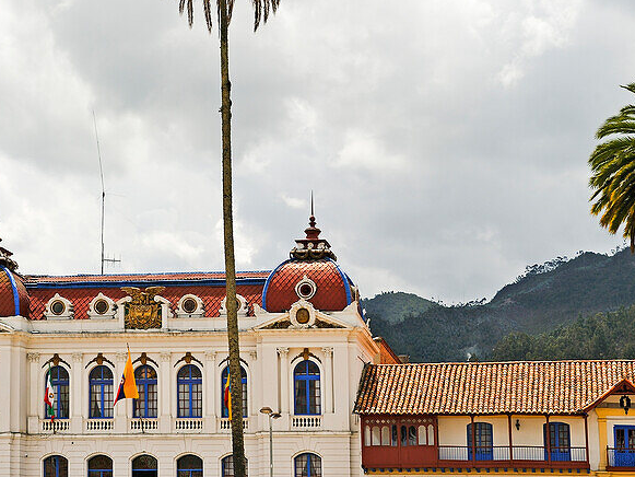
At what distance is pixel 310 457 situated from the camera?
221 feet

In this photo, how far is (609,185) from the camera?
50.8 m

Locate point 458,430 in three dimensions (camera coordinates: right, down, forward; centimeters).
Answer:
(677, 921, 6531)

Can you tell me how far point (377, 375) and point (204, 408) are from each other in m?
8.93

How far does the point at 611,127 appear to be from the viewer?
5098 centimetres

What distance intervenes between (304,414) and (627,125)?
24.6 m

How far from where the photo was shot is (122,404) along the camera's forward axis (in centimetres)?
6966

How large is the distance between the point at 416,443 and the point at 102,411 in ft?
54.5

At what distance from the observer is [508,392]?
65.8 m

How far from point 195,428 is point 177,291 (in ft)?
23.9

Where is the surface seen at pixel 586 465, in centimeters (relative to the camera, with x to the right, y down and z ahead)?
(1253, 1056, 6334)

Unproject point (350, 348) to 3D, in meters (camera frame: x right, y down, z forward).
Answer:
(1.63, 5.44, 67.42)

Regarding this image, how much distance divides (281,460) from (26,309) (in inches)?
624

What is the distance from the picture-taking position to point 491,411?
211 feet

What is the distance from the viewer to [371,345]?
2907 inches

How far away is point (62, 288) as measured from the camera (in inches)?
2862

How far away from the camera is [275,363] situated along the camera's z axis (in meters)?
67.8

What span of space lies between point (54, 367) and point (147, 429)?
5.90 meters
